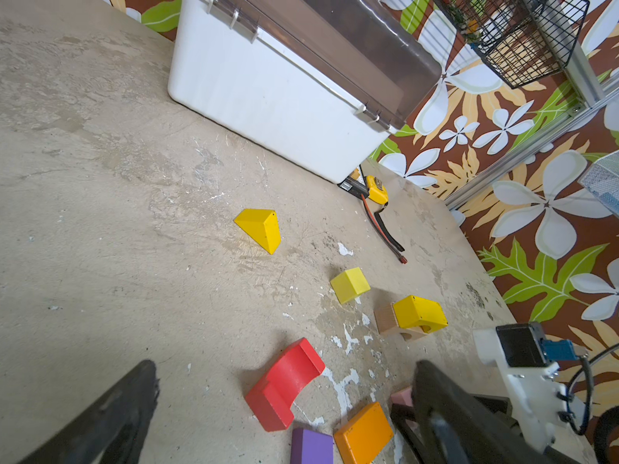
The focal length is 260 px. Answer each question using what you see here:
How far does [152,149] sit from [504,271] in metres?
0.898

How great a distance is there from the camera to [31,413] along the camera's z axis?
0.129 meters

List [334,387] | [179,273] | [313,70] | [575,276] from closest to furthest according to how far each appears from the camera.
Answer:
1. [179,273]
2. [334,387]
3. [313,70]
4. [575,276]

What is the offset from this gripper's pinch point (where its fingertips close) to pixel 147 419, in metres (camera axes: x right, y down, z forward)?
(-0.046, 0.011, -0.009)

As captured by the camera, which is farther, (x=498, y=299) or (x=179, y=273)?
(x=498, y=299)

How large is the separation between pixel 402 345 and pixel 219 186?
0.997 ft

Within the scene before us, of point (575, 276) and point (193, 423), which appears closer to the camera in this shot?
point (193, 423)

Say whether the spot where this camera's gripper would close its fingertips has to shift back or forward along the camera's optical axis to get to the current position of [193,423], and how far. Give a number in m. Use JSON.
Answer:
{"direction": "forward", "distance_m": 0.079}

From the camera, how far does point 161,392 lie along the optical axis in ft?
0.560

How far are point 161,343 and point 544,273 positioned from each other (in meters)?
0.876

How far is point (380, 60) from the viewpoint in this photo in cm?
33.8

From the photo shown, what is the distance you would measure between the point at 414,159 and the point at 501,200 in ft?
0.969

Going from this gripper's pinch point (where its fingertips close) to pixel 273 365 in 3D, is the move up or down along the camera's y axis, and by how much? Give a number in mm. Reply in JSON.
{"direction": "down", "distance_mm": 56}

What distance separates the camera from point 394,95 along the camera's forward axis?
375mm

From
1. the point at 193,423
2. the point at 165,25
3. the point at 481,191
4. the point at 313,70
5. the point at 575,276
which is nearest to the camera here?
the point at 193,423

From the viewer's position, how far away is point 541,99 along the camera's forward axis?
70.3 centimetres

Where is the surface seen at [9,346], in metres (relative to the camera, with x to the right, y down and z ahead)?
(-0.175, 0.062, 0.135)

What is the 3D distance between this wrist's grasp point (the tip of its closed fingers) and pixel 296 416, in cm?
15.9

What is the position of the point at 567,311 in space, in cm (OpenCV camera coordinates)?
(59.3, 17.2, 66.7)

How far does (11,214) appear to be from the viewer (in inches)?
6.54

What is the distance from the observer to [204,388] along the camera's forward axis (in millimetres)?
188

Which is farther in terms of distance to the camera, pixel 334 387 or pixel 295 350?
pixel 334 387

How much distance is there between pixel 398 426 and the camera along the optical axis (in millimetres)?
278

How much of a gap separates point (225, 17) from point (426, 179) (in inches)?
29.22

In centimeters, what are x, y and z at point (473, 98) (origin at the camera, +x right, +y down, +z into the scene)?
(39.1, -30.2, 66.6)

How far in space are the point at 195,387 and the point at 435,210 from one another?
752mm

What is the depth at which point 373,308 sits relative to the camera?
1.191 ft
